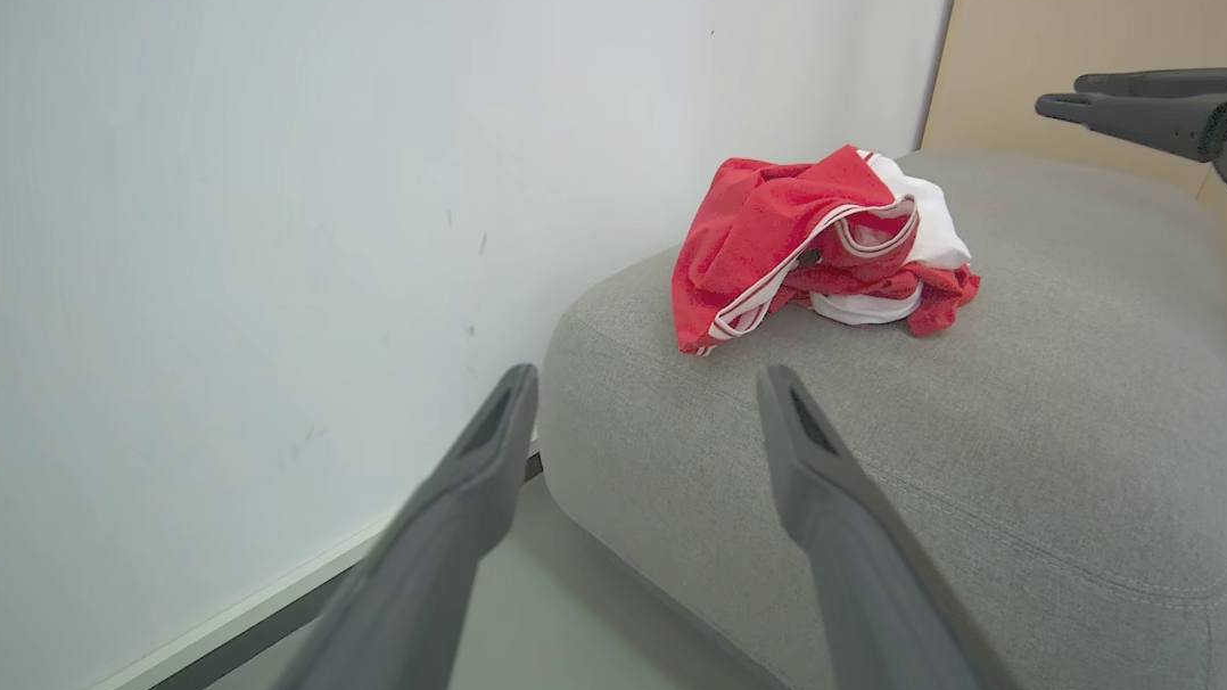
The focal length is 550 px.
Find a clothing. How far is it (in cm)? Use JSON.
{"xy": [826, 235], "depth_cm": 39.6}
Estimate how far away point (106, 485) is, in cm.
40.6
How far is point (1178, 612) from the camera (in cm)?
28.2
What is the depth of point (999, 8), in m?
1.230
